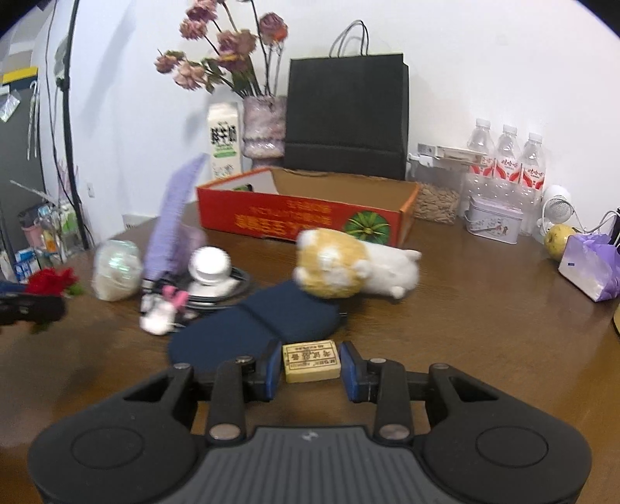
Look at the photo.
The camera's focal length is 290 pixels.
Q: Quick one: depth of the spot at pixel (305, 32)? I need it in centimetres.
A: 51.3 cm from the camera.
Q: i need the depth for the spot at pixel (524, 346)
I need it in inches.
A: Maybe 8.4 in.
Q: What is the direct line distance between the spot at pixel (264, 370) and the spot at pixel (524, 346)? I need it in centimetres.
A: They're about 24.6 cm apart.
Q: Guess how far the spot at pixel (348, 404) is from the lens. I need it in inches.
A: Close to 6.9 in.
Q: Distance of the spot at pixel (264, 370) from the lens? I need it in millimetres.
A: That's 101 mm.
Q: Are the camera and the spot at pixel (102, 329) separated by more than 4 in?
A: Yes.
